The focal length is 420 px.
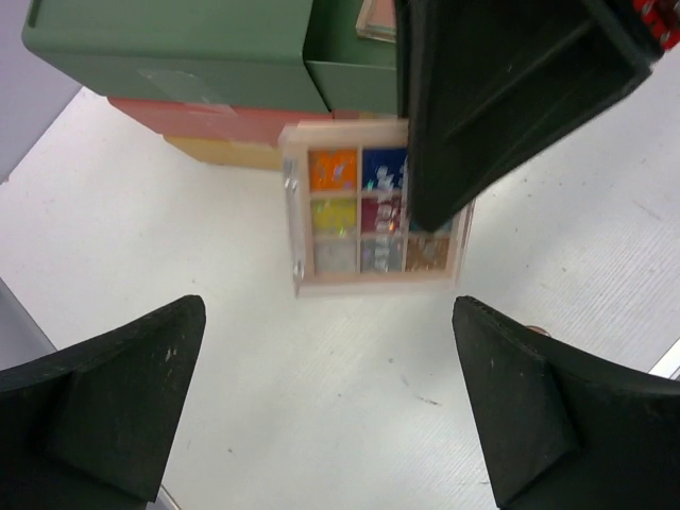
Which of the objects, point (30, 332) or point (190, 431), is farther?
point (30, 332)

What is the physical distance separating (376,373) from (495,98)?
0.326 m

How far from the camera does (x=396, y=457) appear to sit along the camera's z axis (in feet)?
1.285

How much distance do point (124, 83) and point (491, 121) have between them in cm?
27.9

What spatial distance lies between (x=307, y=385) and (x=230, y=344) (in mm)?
96

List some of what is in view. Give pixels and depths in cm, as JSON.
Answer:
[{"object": "square multicoloured palette", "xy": [356, 214], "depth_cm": 16.5}]

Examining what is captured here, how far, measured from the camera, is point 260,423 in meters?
0.424

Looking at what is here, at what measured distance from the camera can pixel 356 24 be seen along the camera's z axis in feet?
0.932

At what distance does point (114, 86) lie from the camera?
1.001 ft

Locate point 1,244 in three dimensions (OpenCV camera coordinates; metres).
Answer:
(-0.438, -0.020, 0.526)

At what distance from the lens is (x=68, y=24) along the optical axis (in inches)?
10.58

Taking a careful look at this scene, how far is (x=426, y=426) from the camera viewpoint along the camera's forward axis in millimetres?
390

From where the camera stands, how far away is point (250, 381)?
1.421 feet

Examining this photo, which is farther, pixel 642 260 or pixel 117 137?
pixel 117 137

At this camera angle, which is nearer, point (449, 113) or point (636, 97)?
point (449, 113)

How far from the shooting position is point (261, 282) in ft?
1.465

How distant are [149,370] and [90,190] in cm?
49.1

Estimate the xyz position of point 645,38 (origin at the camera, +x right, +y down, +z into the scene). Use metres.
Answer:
(0.078, -0.057, 0.106)
